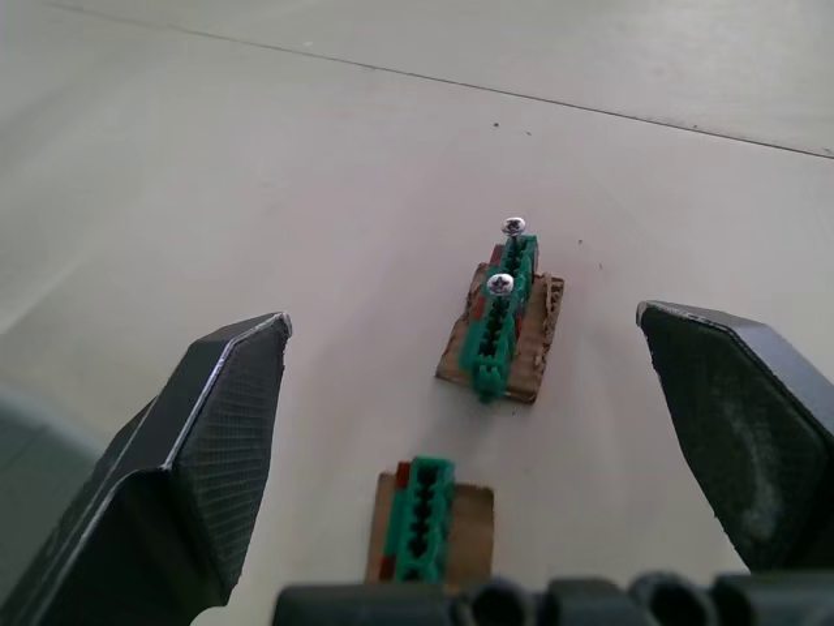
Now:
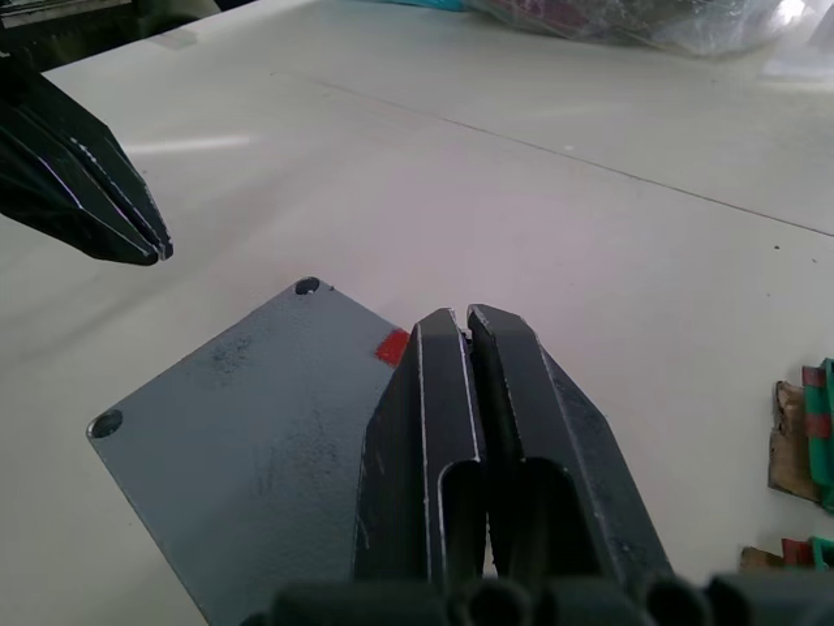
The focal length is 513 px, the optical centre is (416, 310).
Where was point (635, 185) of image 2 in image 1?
[367, 77]
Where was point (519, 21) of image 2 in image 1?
out of view
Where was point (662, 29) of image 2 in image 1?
out of view
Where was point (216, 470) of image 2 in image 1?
out of view
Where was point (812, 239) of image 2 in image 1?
[526, 106]
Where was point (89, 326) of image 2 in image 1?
out of view
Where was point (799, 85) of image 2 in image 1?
out of view
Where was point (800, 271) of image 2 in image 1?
[506, 144]
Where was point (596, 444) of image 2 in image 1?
on the gripper
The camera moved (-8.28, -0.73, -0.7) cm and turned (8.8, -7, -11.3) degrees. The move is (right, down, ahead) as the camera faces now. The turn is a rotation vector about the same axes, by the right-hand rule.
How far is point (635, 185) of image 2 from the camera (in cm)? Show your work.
Same point in image 1: (367, 77)
Lens distortion: small
Without the rotation = (367, 77) rotated by (-8.8, 7, 11.3) degrees = (467, 167)
Parallax in x = 467 - 635 = -168 px
Pixels from centre = 467 - 416 = 51 px
Depth = (focal length * move right - pixels from centre * move ahead) / parallax = (513 * (-8.28) - 51 * (-0.7)) / (-168) = (-4247.64 - (-35.7)) / (-168) = -4211.94 / (-168) = 25.1 cm
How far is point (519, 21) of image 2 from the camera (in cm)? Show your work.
Same point in image 1: out of view, so can't triangulate
Estimated depth: about 43.2 cm
